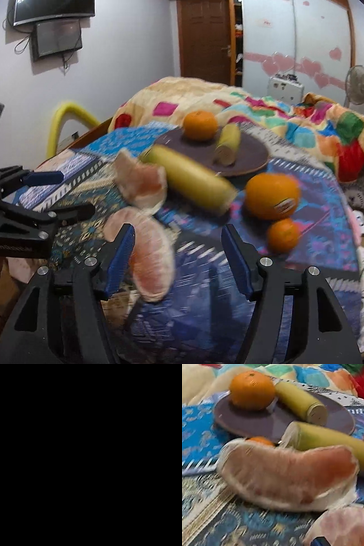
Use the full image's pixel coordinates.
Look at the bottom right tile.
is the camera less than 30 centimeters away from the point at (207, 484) yes
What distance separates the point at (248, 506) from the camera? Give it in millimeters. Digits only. 170
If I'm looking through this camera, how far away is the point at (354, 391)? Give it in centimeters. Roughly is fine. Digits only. 64
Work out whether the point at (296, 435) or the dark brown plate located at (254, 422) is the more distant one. dark brown plate located at (254, 422)
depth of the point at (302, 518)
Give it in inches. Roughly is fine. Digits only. 7
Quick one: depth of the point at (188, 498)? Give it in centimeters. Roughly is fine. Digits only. 17
